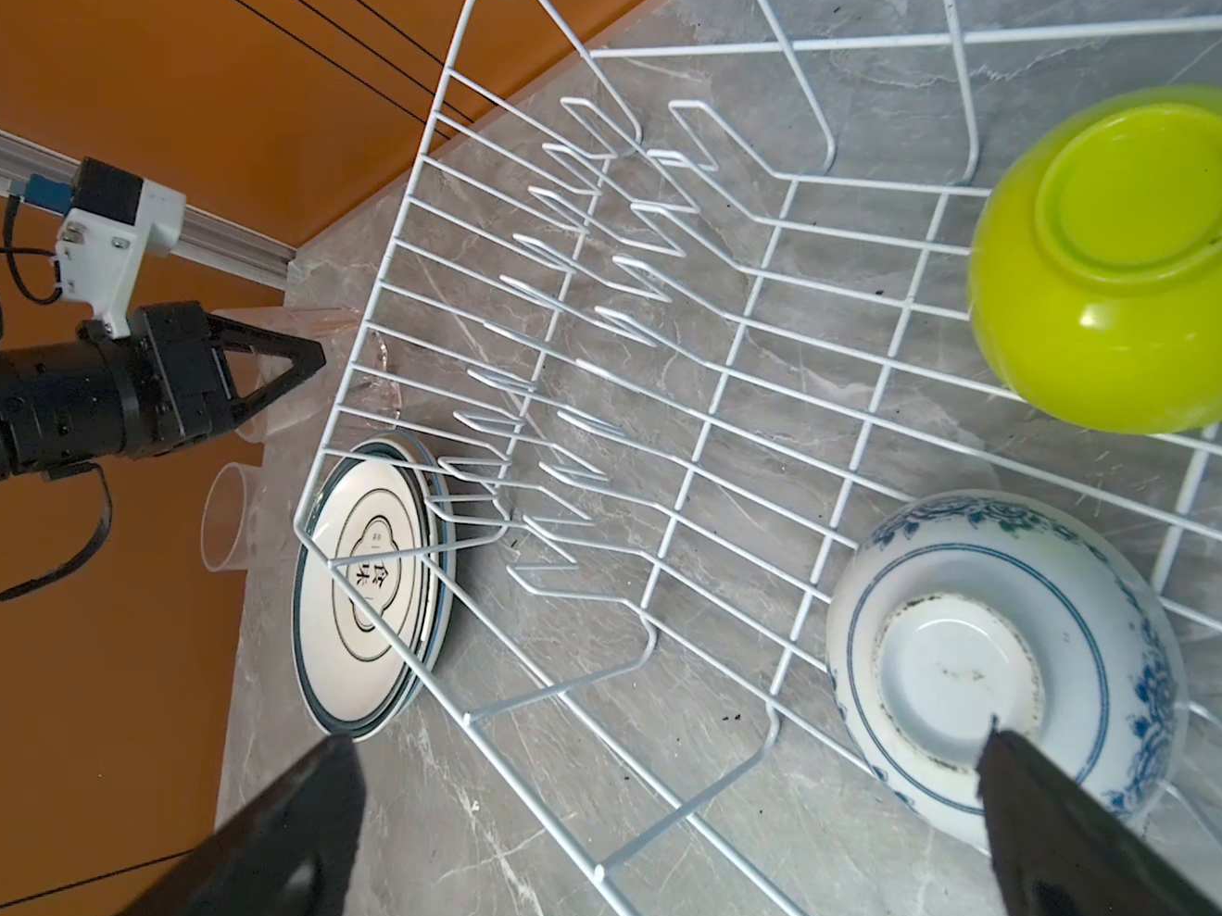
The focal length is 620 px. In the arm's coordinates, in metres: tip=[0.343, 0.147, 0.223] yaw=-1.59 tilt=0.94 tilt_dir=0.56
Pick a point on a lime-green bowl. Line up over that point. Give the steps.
Lime-green bowl: at (1163, 266)
Where the gripper would land: (911, 678)
Gap right in the picture ≈ 0.082 m
Gap up in the picture ≈ 0.108 m
Picture right, in the arm's axes = (cos(yaw), sin(yaw)) = (cos(-1.59), sin(-1.59)) = (-0.019, -1.000)
Picture up, in the arm's axes = (-sin(yaw), cos(yaw)) = (1.000, -0.019)
Move = gap right × picture right + gap up × picture up = 0.082 × (-0.019, -1.000) + 0.108 × (1.000, -0.019) = (0.106, -0.084) m
Goal = tip + move = (0.343, 0.147) + (0.106, -0.084) = (0.449, 0.063) m
Distance to move = √(0.106² + (-0.084)²) = 0.135 m
Lined up to begin with (within 0.02 m)? 0.135 ≥ 0.02, so no
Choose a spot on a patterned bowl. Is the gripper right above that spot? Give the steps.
Patterned bowl: at (996, 624)
Where the gripper would land: (911, 678)
Gap right in the picture ≈ 0.027 m
Gap up in the picture ≈ 0.016 m
Picture right, in the arm's axes = (cos(yaw), sin(yaw)) = (cos(-1.59), sin(-1.59)) = (-0.019, -1.000)
Picture up, in the arm's axes = (-sin(yaw), cos(yaw)) = (1.000, -0.019)
Move = gap right × picture right + gap up × picture up = 0.027 × (-0.019, -1.000) + 0.016 × (1.000, -0.019) = (0.015, -0.027) m
Goal = tip + move = (0.343, 0.147) + (0.015, -0.027) = (0.358, 0.120) m
Distance to move = √(0.015² + (-0.027)²) = 0.031 m
Lined up (within 0.02 m)? 0.031 ≥ 0.02, so no
